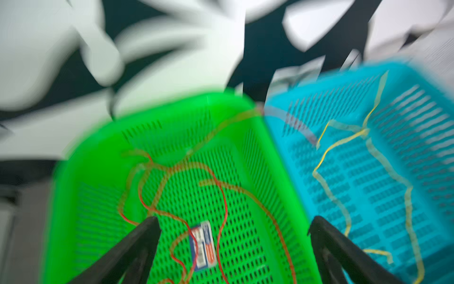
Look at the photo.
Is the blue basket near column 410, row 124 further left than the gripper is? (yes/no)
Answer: no
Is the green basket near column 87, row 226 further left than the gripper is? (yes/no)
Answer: yes
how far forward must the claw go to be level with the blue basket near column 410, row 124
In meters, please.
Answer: 0.178m or so.
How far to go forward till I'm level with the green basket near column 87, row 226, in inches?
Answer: Close to 2.4in.
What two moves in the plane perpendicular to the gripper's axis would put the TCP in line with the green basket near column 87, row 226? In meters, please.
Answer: Move the gripper 0.173m to the left and 0.088m down.
